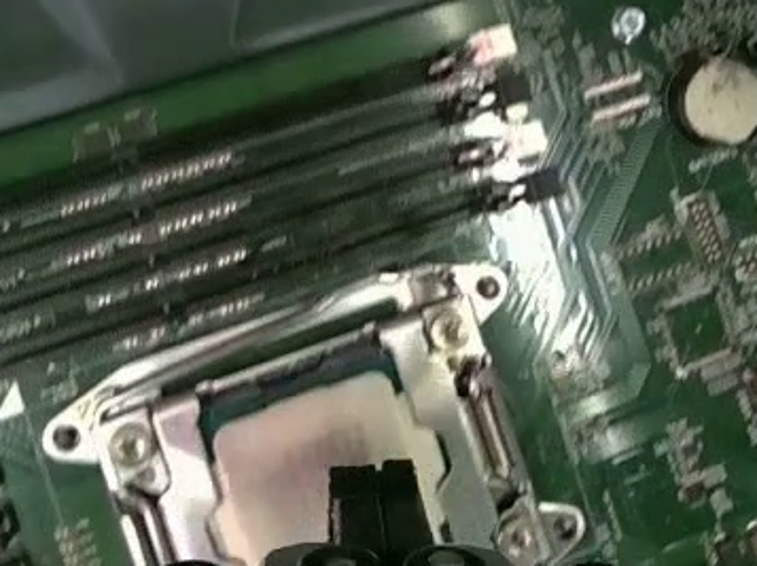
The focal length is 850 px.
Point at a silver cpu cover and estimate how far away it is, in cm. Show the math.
Position in the image: (215, 435)
Endpoints: (126, 530), (506, 410)
Size in the image = √((506 − 126)² + (530 − 410)²) = 398 px
Real size ≈ 8.2 cm
Depth = focal length × real size / size in the image = 850 × 8.2 / 398 = 17.5 cm
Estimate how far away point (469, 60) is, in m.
0.175
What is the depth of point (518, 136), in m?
0.172
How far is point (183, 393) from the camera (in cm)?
17.1
